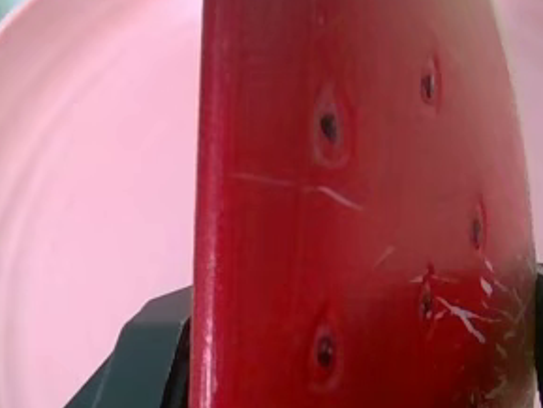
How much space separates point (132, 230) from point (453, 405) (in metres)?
0.131

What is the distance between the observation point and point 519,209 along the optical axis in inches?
3.65

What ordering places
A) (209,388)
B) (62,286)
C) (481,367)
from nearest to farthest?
(209,388)
(481,367)
(62,286)

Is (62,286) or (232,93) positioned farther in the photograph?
(62,286)

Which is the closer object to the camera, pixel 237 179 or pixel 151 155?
pixel 237 179

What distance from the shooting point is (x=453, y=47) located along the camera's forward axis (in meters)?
0.084

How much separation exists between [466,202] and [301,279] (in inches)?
1.13

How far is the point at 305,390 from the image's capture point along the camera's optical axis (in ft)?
0.203

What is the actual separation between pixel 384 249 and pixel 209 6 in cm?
2.7

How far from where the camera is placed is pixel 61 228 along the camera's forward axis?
0.649 feet

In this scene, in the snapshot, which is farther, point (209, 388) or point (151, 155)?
point (151, 155)

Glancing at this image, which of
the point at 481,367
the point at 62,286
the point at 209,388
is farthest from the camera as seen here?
the point at 62,286

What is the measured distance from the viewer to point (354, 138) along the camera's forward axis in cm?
6.8

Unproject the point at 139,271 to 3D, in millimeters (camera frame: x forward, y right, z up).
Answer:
(191, -33, -17)

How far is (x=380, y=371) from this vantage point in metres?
0.069

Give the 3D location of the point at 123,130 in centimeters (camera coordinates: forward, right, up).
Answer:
(20.7, -4.0, 2.0)

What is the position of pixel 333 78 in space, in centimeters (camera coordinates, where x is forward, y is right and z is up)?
(6.7, 0.6, 1.1)

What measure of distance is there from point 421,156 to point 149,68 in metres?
0.143

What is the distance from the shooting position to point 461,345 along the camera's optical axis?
0.261ft

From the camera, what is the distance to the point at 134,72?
20.7cm

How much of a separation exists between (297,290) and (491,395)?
37 millimetres

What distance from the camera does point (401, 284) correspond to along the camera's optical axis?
2.82 inches

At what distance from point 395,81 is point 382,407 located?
0.103 ft
